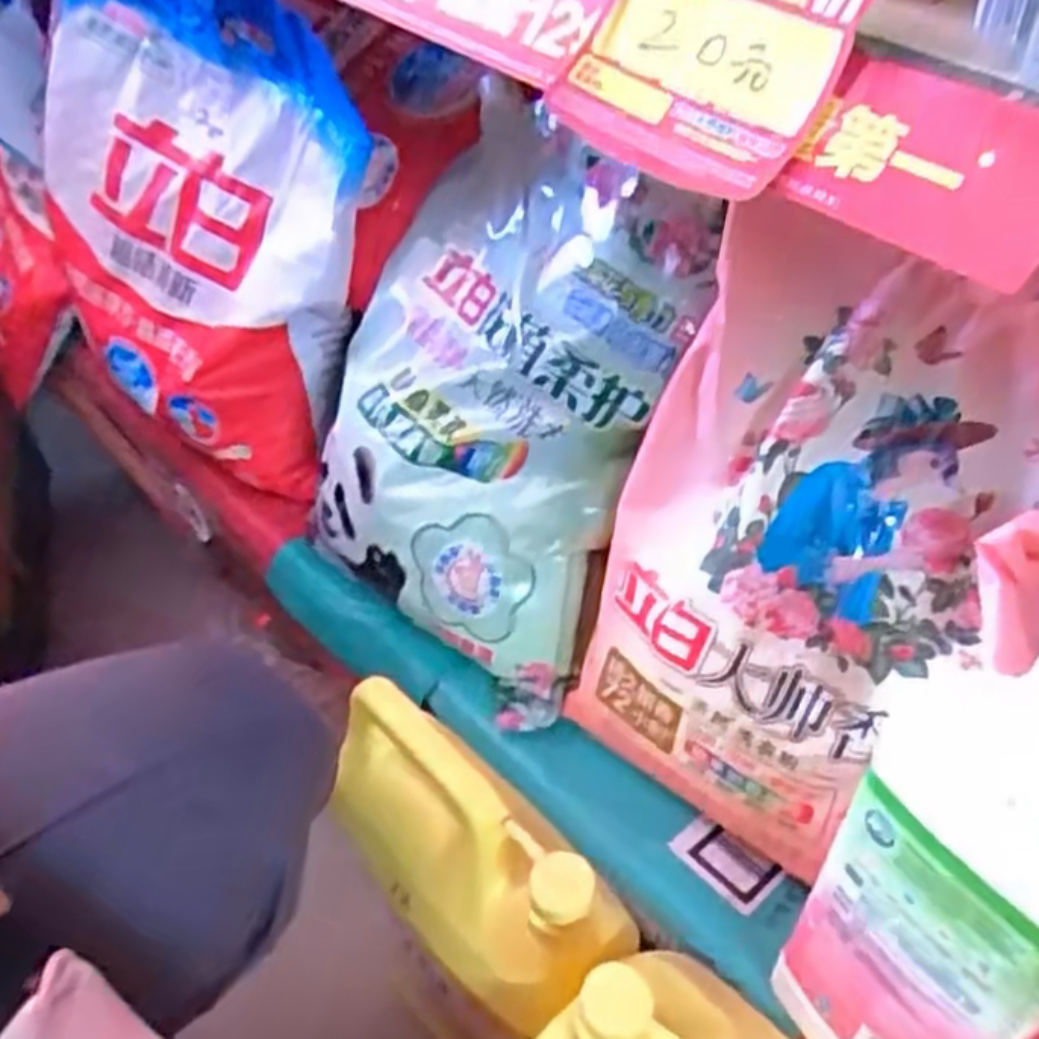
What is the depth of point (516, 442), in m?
0.568
